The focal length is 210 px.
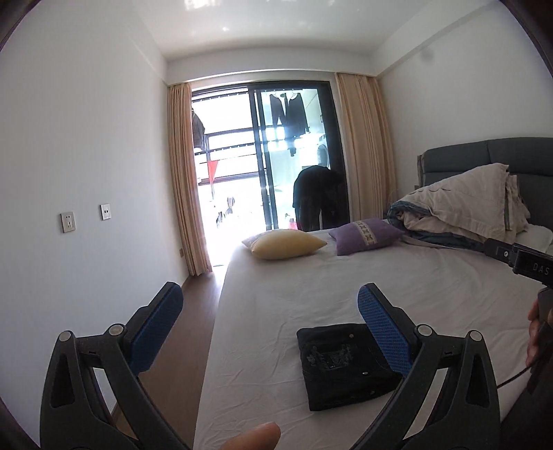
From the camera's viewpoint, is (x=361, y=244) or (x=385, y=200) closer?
(x=361, y=244)

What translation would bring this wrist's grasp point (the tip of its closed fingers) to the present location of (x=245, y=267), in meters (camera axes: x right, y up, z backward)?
(-0.125, -0.173, -0.883)

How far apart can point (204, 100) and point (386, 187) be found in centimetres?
306.3

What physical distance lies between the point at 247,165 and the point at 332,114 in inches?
60.86

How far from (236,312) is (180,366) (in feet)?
3.01

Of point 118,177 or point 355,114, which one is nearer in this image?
point 118,177

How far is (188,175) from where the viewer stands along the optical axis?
2454 millimetres

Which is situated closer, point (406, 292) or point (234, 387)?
point (234, 387)

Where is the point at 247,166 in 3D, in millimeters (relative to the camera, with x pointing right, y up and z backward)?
(-364, 883, -3183)

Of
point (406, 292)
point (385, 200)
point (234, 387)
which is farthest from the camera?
point (385, 200)

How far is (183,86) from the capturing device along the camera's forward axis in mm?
2181

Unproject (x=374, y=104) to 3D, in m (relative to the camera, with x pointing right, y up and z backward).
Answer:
(1.557, 1.817, -2.597)

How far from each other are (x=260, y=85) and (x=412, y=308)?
3.20 metres

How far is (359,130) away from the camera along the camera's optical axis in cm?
272.9

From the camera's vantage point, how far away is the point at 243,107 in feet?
9.41

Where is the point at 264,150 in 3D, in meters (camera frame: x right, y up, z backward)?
(-0.102, 1.095, -3.041)

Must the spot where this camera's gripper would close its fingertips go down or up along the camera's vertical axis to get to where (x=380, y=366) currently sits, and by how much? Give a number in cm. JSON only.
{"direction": "down", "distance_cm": 23.6}

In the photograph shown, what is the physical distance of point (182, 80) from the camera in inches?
82.60

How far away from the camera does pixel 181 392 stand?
0.86 m

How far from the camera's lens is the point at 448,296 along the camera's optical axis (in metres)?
0.47

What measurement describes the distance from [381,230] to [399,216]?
0.31 m

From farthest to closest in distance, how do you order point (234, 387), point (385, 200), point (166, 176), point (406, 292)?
point (385, 200)
point (166, 176)
point (406, 292)
point (234, 387)

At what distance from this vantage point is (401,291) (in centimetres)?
59.3

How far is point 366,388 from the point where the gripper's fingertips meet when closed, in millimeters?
335

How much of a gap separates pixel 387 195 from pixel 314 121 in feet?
5.25

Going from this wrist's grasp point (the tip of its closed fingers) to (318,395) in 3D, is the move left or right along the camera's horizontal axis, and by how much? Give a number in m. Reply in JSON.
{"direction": "right", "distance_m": 0.082}

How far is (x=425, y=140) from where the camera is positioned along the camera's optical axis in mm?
1995
